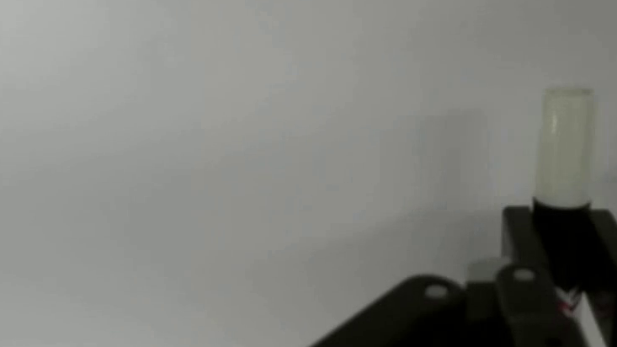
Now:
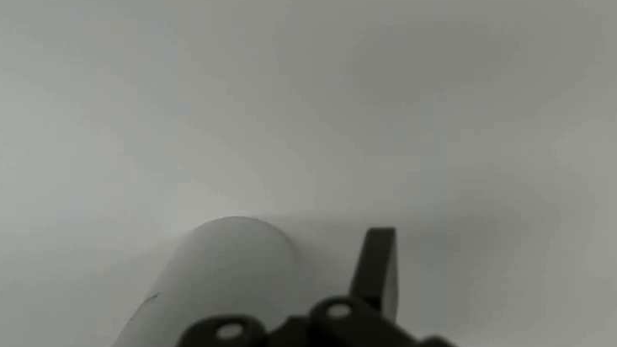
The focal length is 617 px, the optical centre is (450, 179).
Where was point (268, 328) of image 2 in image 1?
on the gripper
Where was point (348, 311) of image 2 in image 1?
on the gripper
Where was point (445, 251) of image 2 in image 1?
out of view
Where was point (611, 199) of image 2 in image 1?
out of view
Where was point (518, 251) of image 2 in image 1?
out of view
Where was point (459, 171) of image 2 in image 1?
out of view
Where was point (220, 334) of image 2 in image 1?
on the gripper
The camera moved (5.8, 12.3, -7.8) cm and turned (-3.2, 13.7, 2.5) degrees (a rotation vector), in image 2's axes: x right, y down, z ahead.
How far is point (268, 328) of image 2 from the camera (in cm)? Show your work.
In image 1: it moves with the camera, so can't triangulate
Estimated depth ~ 24.3 cm
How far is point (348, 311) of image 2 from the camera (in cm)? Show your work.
In image 1: it moves with the camera, so can't triangulate
Estimated depth ~ 11.5 cm
